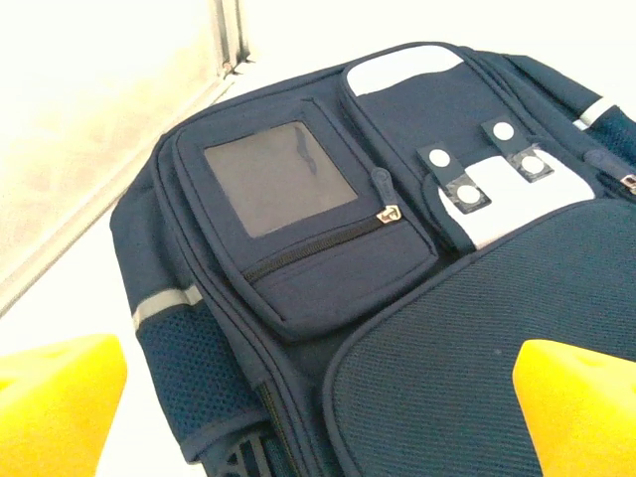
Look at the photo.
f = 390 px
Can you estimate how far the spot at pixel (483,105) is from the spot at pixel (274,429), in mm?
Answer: 271mm.
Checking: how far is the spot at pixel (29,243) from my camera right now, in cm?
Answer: 28.7cm.
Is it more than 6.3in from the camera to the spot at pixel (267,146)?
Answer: Yes.
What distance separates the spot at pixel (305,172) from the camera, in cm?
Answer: 25.7cm.
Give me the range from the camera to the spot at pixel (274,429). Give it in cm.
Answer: 17.8cm.
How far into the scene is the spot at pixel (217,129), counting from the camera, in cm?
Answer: 27.3cm.
